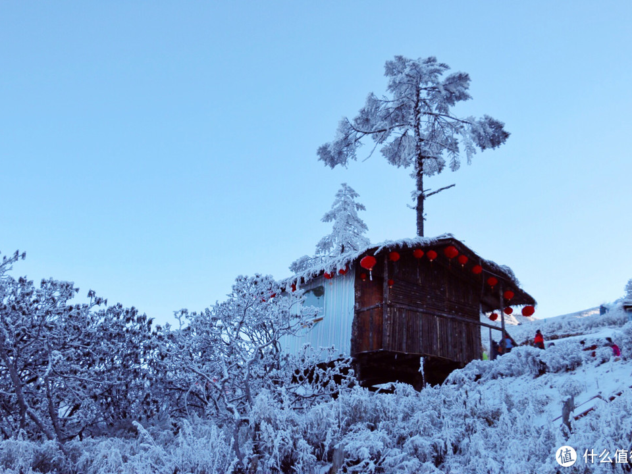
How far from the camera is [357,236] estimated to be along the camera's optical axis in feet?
80.1

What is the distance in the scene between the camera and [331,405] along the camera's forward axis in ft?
22.6

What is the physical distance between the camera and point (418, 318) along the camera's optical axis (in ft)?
46.5

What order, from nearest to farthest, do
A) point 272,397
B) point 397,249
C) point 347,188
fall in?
point 272,397
point 397,249
point 347,188

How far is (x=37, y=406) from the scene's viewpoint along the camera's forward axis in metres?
7.34

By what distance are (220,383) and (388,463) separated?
2633 millimetres

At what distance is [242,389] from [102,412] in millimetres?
2376

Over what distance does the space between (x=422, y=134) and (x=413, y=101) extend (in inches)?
53.3

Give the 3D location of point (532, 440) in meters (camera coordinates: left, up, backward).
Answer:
(-2.43, -2.29, -5.68)

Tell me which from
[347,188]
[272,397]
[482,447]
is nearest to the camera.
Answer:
[482,447]

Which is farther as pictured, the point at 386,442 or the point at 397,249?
the point at 397,249

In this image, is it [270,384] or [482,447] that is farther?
[270,384]

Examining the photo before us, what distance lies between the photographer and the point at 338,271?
14107 mm

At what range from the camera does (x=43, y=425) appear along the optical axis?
644 cm

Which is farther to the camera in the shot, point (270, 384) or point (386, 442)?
point (270, 384)

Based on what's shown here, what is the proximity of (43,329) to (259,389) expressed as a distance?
3.25 meters

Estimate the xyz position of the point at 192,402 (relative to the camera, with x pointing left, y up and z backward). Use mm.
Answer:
(2138, -2869, -8718)

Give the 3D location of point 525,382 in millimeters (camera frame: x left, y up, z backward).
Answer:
(-4019, -2796, -9696)

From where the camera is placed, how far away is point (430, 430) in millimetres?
6437

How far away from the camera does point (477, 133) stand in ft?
61.8

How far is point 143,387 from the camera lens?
8244mm

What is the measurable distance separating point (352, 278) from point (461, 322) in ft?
12.2

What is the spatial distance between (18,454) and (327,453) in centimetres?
354
